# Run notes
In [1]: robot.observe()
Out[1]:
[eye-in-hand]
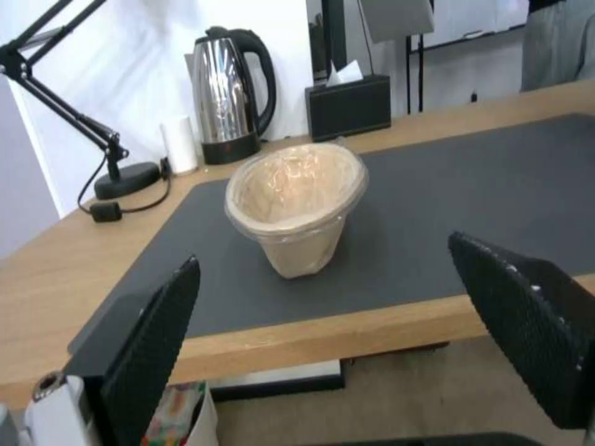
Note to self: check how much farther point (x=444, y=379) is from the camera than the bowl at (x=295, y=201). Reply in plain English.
Around 751 millimeters, I think.
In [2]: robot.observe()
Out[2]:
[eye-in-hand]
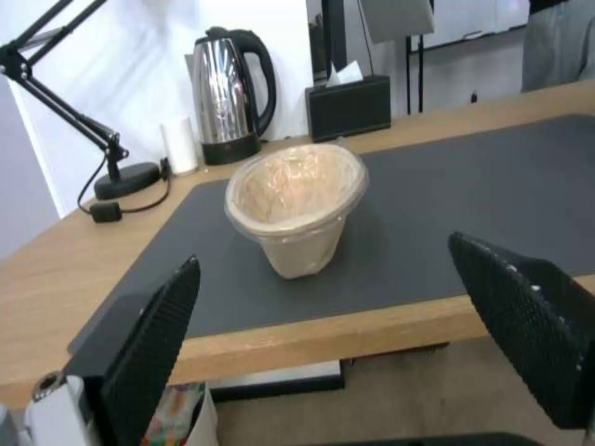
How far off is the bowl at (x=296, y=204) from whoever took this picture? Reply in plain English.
Roughly 378 millimeters from the viewpoint.
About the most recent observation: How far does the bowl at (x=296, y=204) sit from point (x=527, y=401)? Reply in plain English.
Around 1118 millimeters, point to point.
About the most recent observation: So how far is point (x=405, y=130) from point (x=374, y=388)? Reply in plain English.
About 776 millimeters.
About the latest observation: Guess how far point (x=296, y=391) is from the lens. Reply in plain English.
Maybe 1187 millimeters.
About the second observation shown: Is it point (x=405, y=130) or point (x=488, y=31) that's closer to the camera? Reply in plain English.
Point (x=405, y=130) is closer to the camera.
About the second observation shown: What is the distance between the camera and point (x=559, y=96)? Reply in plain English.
It's 710 millimeters away.
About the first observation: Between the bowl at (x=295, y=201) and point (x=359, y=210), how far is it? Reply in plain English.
Looks like 88 millimeters.
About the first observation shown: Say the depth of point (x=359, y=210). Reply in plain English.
Roughly 402 millimeters.
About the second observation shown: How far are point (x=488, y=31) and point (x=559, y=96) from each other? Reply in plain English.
Approximately 2110 millimeters.
